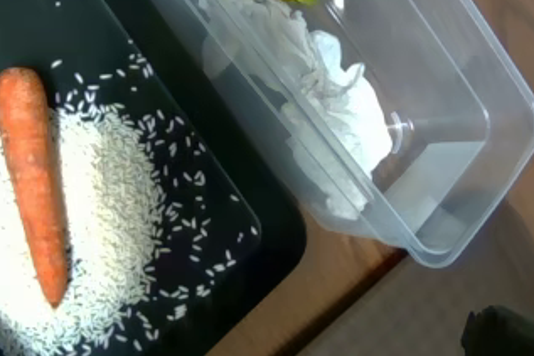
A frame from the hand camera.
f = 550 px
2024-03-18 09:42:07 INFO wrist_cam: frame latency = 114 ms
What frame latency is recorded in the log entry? The recorded frame latency is 114 ms.
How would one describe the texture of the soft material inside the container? The material appears crumpled and wrinkled.
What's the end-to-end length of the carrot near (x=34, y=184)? 12.7 cm.
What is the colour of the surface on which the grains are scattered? The surface beneath the grains is black.
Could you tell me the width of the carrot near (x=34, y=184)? 2.5 cm.
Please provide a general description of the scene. A carrot lies on a pile of white rice spread over a black surface, with loose grains scattered around it. Beside it, a clear plastic container holding crumpled white material rests on a brown surface.
